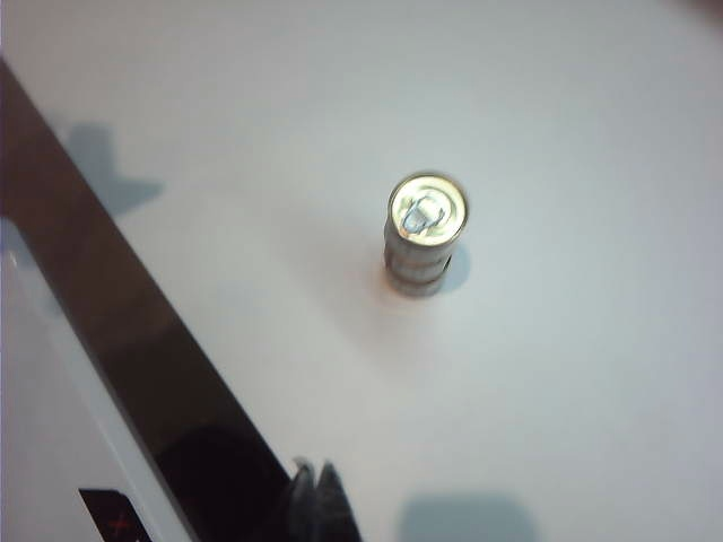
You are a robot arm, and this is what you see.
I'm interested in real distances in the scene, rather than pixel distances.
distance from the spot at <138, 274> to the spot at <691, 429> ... 46.4 cm
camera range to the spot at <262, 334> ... 42.4 cm
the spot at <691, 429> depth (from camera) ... 38.7 cm
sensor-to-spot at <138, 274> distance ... 45.2 cm
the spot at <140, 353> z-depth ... 42.4 cm
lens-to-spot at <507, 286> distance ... 43.2 cm
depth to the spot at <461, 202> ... 34.2 cm
